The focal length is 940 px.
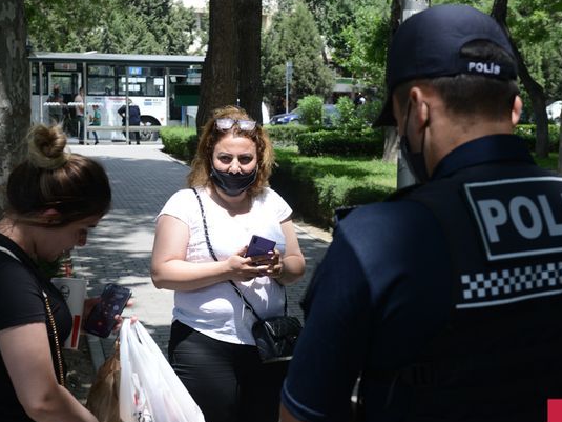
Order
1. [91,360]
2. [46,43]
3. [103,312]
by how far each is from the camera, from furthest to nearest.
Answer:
[46,43], [91,360], [103,312]

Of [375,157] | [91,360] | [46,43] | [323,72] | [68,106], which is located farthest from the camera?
[323,72]

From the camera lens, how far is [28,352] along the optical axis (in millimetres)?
2421

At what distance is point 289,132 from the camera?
3345cm

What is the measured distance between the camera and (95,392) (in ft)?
10.1

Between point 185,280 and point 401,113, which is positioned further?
point 185,280

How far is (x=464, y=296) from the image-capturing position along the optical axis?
166cm

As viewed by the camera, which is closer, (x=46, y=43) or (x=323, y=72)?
(x=46, y=43)

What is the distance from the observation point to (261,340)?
12.0 ft

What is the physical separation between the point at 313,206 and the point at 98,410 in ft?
37.5

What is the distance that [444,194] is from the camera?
5.59 ft

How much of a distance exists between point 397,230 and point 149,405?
165 centimetres

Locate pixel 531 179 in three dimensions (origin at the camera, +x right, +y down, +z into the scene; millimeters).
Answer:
(475, -60, 1797)

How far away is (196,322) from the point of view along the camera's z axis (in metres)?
3.75

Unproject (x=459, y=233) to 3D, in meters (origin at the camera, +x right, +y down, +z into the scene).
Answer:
(0.32, 0.04, 1.67)

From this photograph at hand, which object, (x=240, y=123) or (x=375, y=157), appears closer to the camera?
(x=240, y=123)

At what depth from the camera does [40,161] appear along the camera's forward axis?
258 cm

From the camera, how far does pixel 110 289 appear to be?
3.11 m

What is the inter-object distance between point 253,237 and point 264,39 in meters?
57.5

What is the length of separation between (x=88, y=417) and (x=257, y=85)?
13449mm

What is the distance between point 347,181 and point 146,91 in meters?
20.5

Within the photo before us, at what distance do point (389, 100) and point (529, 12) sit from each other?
3979 centimetres

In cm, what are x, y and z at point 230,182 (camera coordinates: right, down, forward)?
(-21, -12, 390)
